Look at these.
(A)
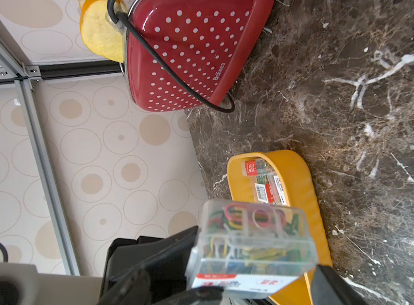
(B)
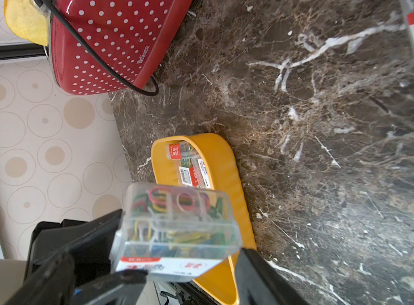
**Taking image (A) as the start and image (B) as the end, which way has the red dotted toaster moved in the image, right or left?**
left

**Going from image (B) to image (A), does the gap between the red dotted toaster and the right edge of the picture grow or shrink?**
shrink

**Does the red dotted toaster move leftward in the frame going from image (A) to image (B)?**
yes

